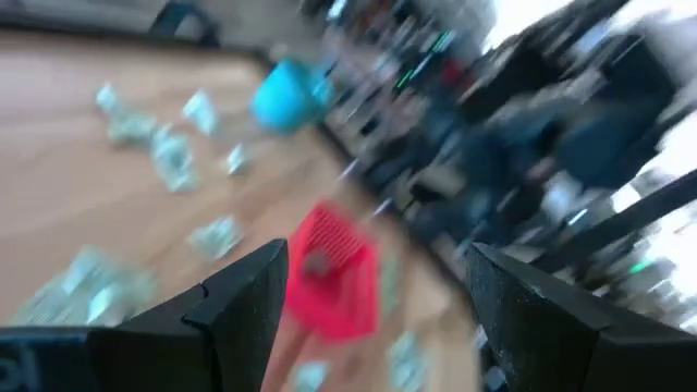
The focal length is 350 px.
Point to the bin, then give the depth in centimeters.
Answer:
(331, 271), 46.3 centimeters

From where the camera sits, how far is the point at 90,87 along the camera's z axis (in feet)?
1.159

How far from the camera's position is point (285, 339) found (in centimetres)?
34.6

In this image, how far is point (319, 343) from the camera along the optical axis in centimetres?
37.6

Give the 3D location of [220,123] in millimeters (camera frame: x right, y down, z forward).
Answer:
(-180, -105, 485)

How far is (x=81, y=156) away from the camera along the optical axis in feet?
0.985

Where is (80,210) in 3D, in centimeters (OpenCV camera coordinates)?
(-21.1, 0.9, 27.2)

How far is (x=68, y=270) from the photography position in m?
0.241

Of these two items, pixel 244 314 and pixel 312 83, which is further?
pixel 312 83

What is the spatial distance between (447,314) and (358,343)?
300mm

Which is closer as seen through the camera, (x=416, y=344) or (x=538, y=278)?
(x=538, y=278)

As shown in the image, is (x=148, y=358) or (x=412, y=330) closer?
(x=148, y=358)

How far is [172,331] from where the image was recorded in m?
0.056

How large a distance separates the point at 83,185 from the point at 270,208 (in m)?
0.206

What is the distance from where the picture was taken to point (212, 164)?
0.422 meters

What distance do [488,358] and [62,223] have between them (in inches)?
27.75

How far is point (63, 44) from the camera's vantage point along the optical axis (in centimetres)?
36.1
